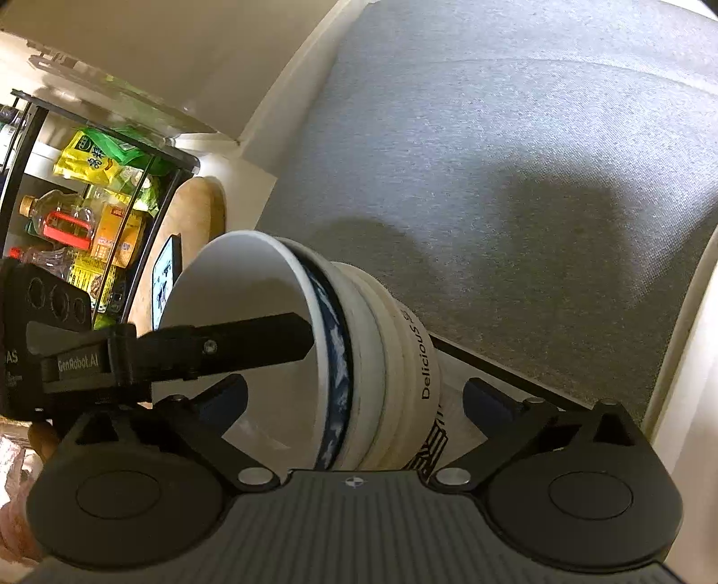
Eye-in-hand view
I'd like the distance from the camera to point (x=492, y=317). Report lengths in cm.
15.4 centimeters

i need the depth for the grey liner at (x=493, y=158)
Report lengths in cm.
16.9 centimeters

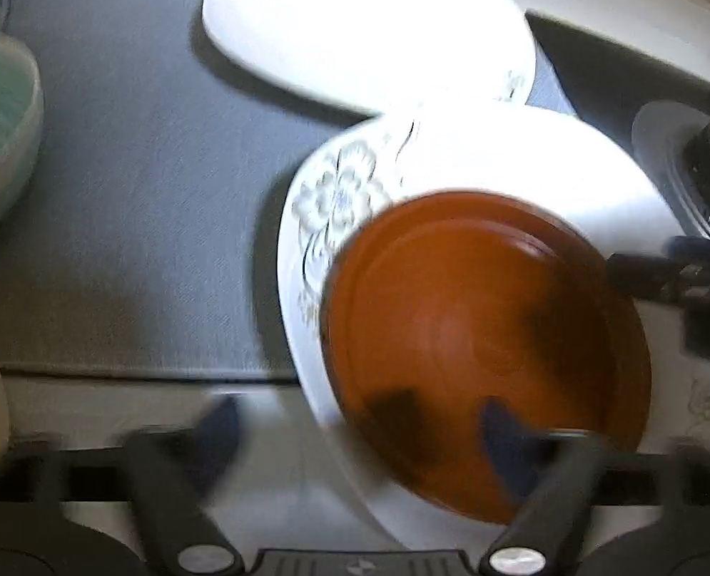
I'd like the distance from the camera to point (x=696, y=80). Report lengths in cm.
41.2 centimeters

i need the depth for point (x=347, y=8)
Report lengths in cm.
31.7 centimeters

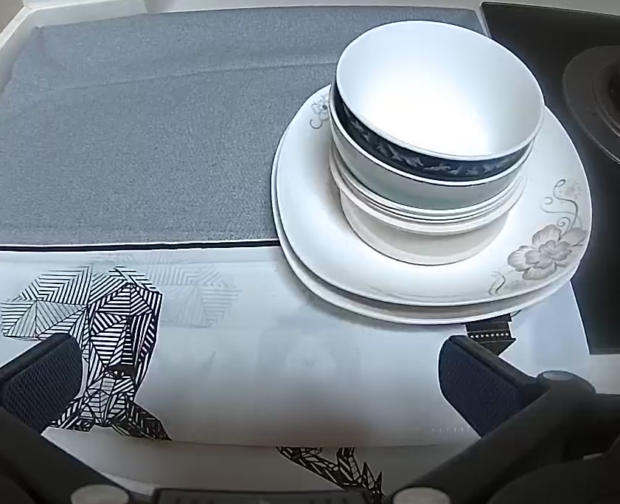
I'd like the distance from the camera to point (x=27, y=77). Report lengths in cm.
39.9 centimeters

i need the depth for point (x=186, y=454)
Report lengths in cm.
23.5 centimeters

